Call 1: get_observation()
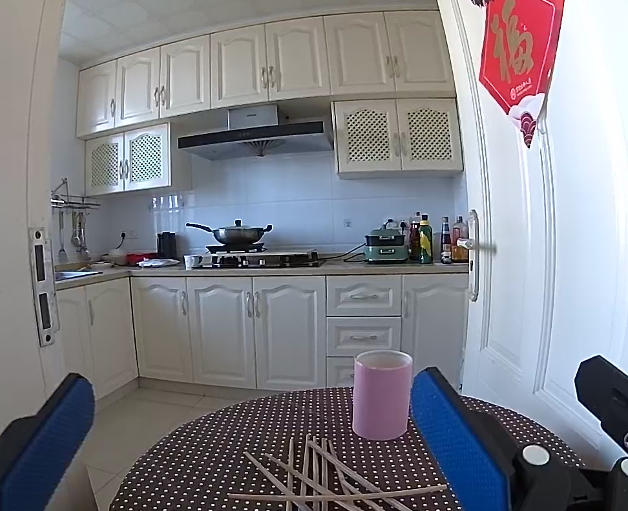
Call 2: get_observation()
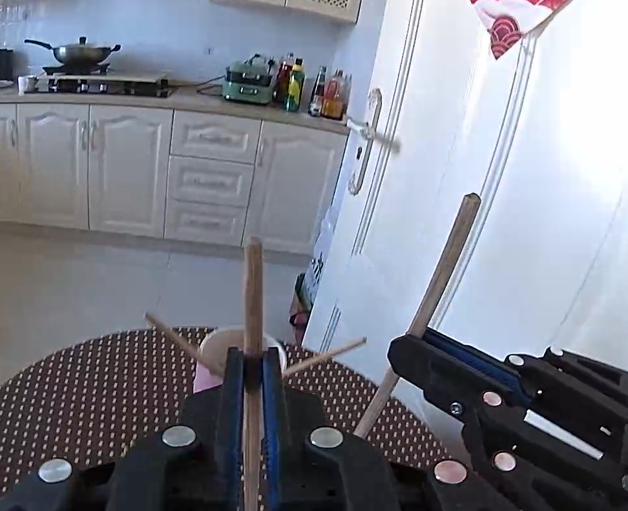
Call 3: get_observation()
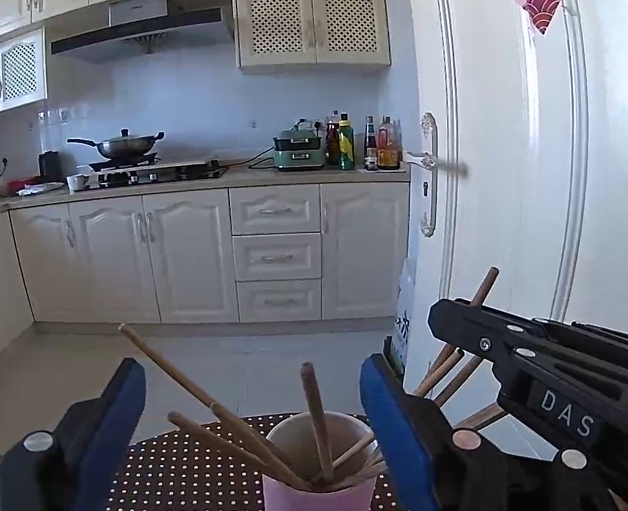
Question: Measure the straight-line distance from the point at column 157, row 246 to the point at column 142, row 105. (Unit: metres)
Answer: ~0.86 m

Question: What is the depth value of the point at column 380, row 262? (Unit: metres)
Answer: ~1.82 m

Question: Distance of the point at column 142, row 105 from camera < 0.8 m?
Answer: no

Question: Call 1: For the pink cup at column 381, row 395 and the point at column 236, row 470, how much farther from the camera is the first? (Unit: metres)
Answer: ~0.07 m

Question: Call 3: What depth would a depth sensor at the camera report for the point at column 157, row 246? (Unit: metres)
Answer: ~1.72 m

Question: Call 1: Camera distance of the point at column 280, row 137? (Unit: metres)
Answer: ~2.16 m

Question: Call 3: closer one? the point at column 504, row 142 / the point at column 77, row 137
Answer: the point at column 504, row 142

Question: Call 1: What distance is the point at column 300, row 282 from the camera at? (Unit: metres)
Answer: ~2.07 m

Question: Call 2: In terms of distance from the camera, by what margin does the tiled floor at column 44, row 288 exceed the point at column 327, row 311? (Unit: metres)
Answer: ~0.38 m

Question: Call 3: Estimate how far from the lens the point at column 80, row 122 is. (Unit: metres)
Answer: ~1.94 m

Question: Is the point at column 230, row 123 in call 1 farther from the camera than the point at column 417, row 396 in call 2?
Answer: yes

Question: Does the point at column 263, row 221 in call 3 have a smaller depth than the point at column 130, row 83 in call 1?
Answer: yes

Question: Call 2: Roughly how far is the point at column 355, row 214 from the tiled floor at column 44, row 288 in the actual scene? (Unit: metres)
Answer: ~1.33 m

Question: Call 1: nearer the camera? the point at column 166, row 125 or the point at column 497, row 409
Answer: the point at column 497, row 409

